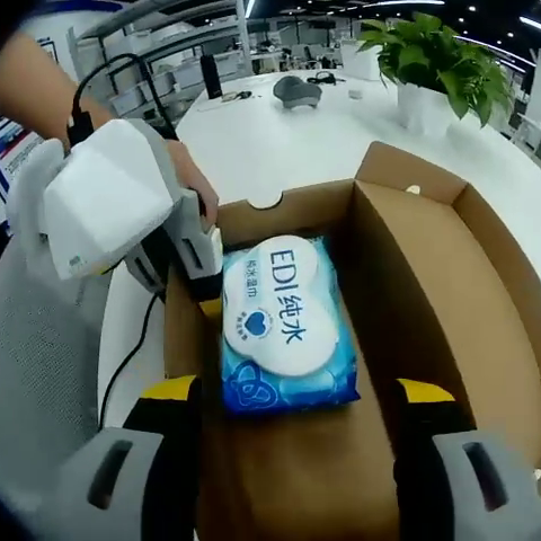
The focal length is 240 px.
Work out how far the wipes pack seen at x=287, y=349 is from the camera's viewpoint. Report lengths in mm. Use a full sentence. The estimated depth of the wipes pack seen at x=287, y=349 from the camera is 138 mm.
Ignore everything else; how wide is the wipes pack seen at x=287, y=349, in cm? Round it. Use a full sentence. The real-world width of the wipes pack seen at x=287, y=349 is close to 8 cm.
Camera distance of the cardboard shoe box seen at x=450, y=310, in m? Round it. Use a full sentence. The depth of the cardboard shoe box seen at x=450, y=310 is 0.12 m.
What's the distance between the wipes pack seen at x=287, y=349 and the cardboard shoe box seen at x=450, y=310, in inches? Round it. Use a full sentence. The estimated distance from the cardboard shoe box seen at x=450, y=310 to the wipes pack seen at x=287, y=349 is 4 in.
